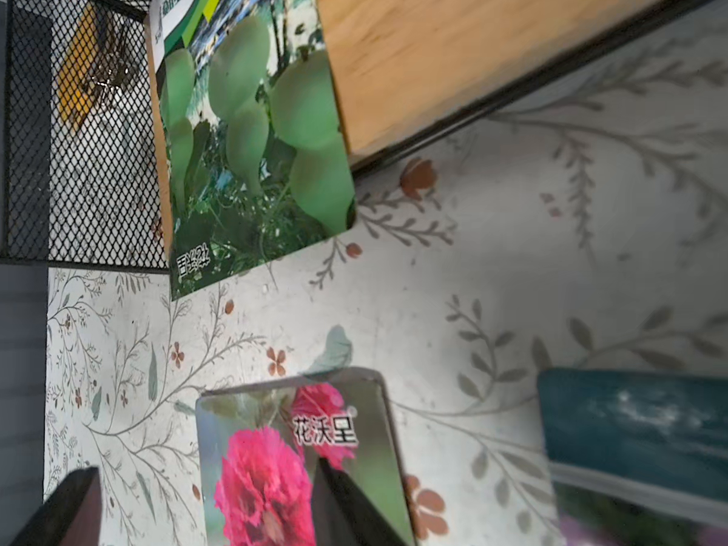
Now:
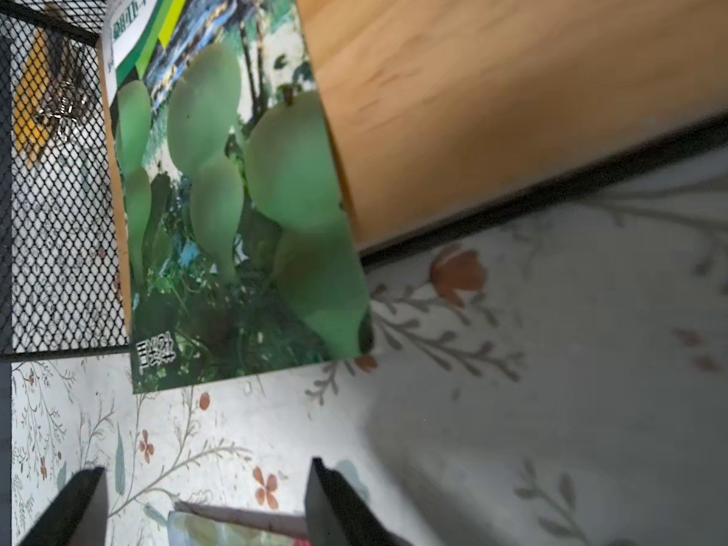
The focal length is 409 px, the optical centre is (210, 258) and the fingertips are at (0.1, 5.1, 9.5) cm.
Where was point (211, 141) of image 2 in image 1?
[245, 91]
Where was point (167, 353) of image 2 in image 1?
[203, 259]
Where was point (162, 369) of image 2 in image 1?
[199, 273]
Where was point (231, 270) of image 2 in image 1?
[257, 186]
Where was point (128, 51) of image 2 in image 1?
[175, 25]
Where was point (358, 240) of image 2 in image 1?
[348, 152]
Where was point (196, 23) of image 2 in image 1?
[235, 1]
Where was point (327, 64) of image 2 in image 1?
[333, 29]
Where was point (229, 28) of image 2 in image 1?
[262, 4]
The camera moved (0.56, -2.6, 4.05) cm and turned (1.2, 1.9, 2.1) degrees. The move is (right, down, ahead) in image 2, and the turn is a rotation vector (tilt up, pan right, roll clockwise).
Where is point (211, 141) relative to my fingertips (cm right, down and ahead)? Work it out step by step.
Same point in image 1: (245, 91)
Lens distortion: small, but non-square pixels can throw off triangulation
Depth ≈ 13.1 cm
Right of the camera ≈ 0.0 cm
Down from the camera ≈ -3.5 cm
From the fingertips = (right, down, depth) - fingertips = (0.0, -3.5, 13.1) - (0.1, 5.1, 9.5) = (-0.1, -8.6, 3.6) cm
Would closing now pinch that exact spot? no
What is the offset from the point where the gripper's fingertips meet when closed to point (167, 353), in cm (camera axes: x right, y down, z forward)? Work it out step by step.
Same point in image 1: (203, 259)
Lens distortion: small, but non-square pixels can throw off triangulation
Depth ≈ 14.3 cm
Right of the camera ≈ -1.5 cm
Down from the camera ≈ 3.1 cm
From the fingertips = (right, down, depth) - fingertips = (-1.5, 3.1, 14.3) - (0.1, 5.1, 9.5) = (-1.6, -2.0, 4.8) cm
Would closing now pinch that exact spot? no
